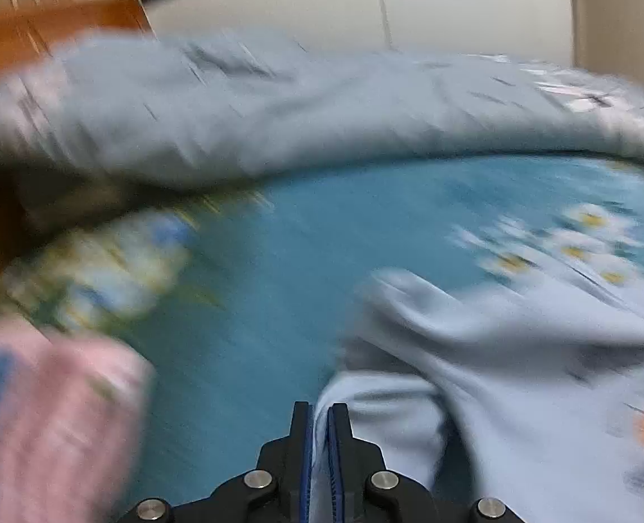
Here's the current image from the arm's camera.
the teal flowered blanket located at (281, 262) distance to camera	11.6 in
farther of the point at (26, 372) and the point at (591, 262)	The point at (591, 262)
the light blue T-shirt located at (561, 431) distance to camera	5.0 in
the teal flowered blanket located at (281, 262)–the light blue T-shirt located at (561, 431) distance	9.6 in
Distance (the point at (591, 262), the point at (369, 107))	13.0 in
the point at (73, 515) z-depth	4.2 in
